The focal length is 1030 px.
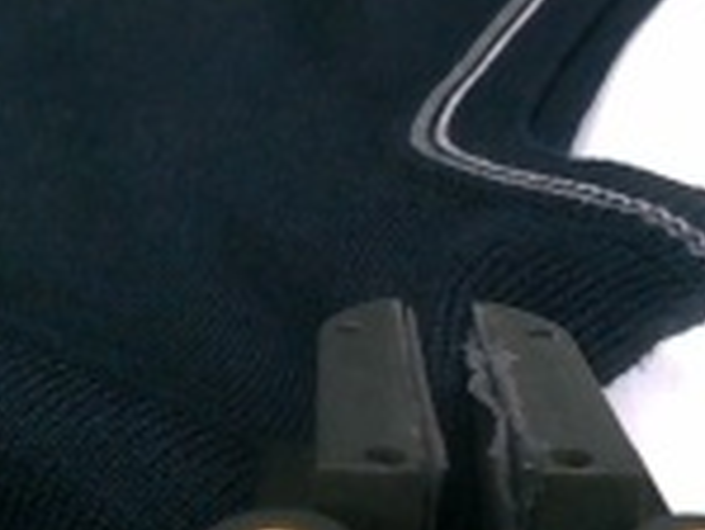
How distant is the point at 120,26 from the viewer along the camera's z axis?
24.5 centimetres

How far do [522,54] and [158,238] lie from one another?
9.2cm

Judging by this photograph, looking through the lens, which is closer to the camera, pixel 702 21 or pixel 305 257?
pixel 305 257

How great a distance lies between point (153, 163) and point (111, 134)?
0.046ft

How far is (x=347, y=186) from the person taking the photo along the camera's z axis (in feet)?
0.659

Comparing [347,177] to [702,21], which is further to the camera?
[702,21]

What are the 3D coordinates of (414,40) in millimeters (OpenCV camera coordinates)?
(14, -50, 236)

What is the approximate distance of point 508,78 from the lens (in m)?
0.226

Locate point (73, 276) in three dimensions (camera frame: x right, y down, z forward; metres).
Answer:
(-0.052, 0.002, 0.191)

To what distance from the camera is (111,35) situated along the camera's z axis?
243 mm

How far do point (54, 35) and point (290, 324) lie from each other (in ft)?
0.347

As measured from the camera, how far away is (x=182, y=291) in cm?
18.8

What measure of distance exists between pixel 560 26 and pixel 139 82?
0.314 ft

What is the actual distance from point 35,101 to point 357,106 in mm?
70

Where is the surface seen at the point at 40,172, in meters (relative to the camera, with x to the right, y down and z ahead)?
(-0.063, -0.018, 0.210)

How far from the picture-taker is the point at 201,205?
201 millimetres

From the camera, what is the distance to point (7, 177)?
0.209 metres

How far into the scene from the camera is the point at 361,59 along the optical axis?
0.232 meters

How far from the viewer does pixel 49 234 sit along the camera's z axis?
198 millimetres

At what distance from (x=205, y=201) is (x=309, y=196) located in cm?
2.0
